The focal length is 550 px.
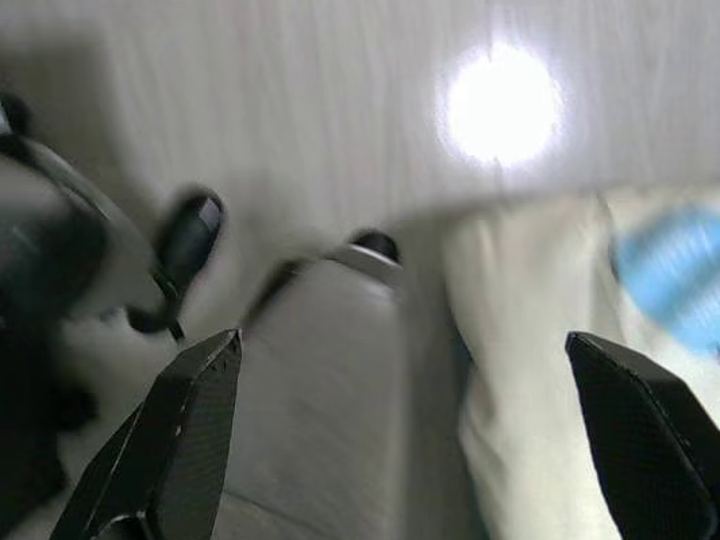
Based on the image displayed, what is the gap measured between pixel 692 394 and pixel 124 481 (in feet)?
0.278

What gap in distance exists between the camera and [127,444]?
76 mm

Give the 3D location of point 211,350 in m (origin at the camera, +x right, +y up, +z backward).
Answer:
(-0.027, -0.015, -0.100)

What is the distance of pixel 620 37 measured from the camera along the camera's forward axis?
22.80 inches

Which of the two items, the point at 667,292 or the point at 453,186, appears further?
the point at 453,186

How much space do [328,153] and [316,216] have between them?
74 mm

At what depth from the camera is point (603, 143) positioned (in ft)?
1.988

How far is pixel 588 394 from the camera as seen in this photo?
10.8cm

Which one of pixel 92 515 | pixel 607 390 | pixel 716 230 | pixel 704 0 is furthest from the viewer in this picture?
pixel 704 0

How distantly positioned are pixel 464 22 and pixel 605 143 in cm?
20.5

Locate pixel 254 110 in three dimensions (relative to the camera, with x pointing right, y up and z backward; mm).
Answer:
(-119, 183, -624)

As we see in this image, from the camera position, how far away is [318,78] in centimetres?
60.9

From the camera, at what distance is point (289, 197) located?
63.9 cm

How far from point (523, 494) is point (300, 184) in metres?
0.439

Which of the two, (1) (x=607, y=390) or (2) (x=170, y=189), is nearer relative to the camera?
(1) (x=607, y=390)

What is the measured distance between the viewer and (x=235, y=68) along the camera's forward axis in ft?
2.018

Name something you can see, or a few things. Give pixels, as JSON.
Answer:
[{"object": "white cloth", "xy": [563, 405]}]

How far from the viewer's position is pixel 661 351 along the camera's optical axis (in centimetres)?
30.3
